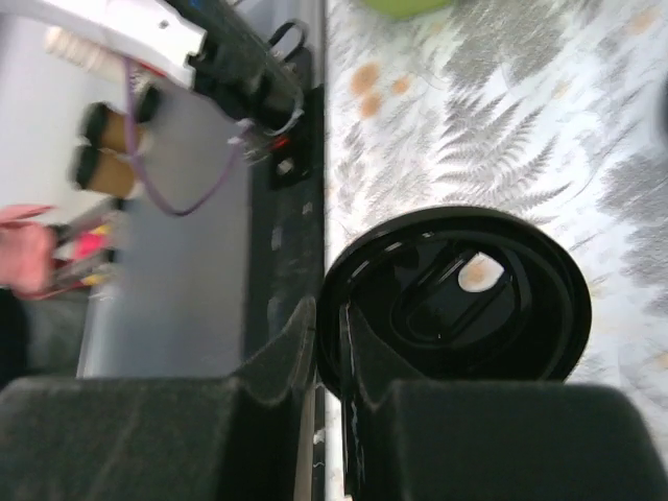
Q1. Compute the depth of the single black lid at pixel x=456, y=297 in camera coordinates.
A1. roughly 14.7 cm

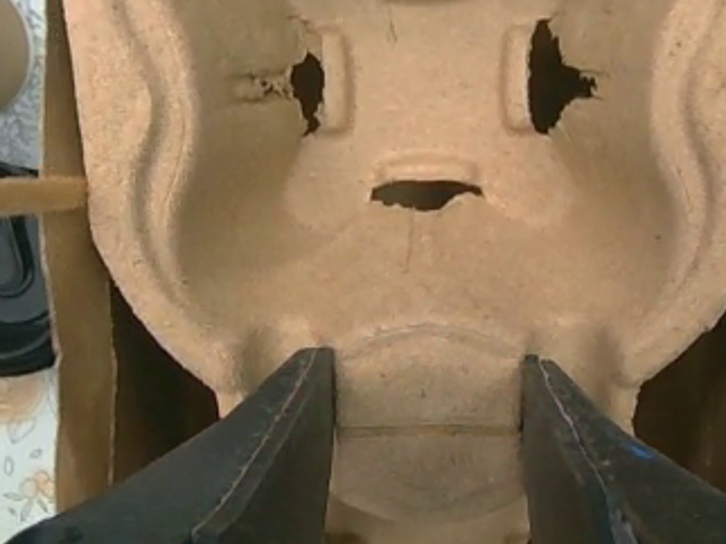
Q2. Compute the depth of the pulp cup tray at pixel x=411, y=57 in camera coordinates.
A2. roughly 17.0 cm

